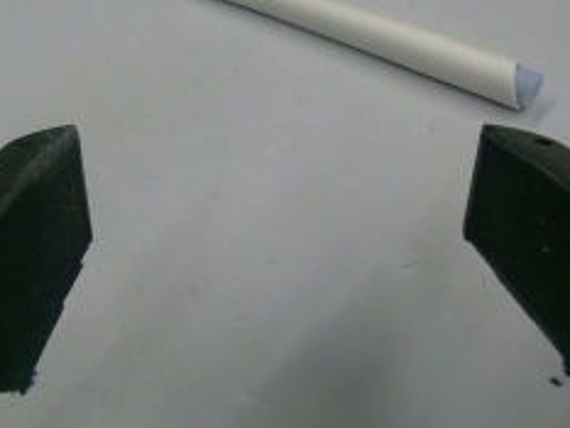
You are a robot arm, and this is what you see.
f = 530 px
What's the as-the-crow-flies distance from the point at (177, 253) to the white stick @ (363, 25)?
9.9 cm.

I'd like the distance from the camera to the white stick @ (363, 25).
18.0 cm.

Which object lies further away from the lens, the point at (502, 11) or the point at (42, 277)?
The point at (502, 11).

